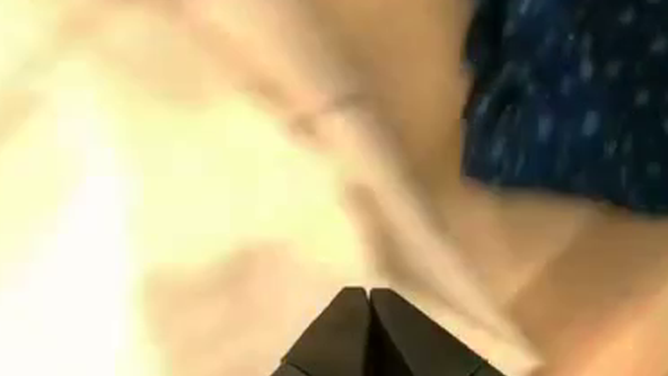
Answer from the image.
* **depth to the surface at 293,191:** 21 centimeters
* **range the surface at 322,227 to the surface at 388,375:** 13 centimeters
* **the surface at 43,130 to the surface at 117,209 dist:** 4 centimeters
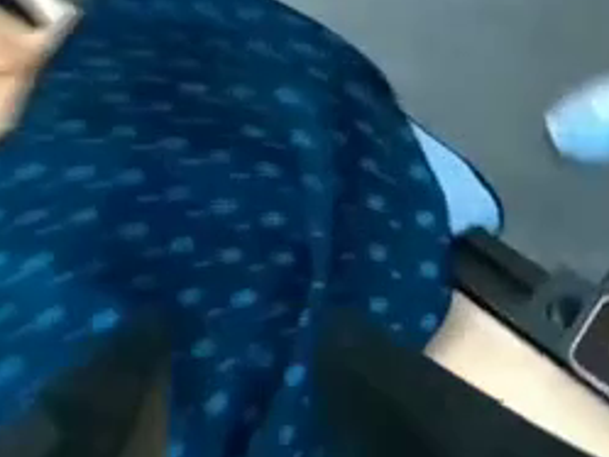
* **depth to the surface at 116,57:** 27 centimeters
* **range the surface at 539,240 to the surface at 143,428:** 114 centimeters
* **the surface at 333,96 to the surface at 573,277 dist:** 9 centimeters
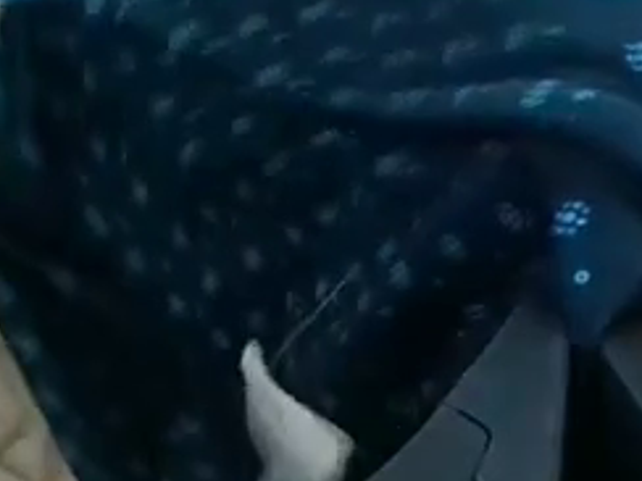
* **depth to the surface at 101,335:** 23 centimeters
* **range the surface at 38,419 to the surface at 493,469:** 35 centimeters
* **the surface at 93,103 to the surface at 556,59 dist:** 13 centimeters
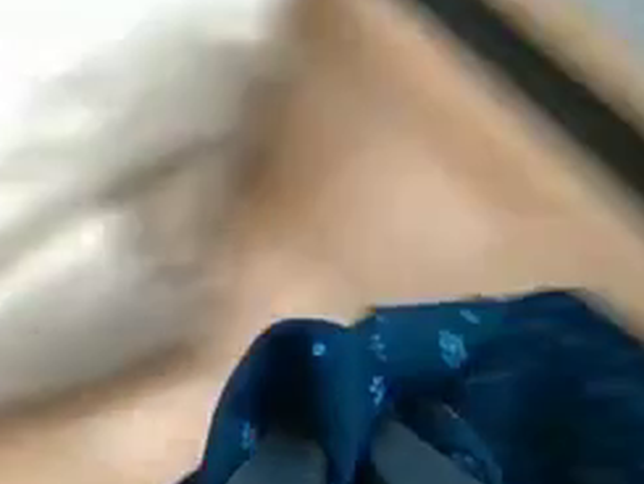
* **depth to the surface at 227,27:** 29 centimeters
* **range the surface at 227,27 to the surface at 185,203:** 6 centimeters
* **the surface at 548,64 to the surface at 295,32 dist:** 11 centimeters
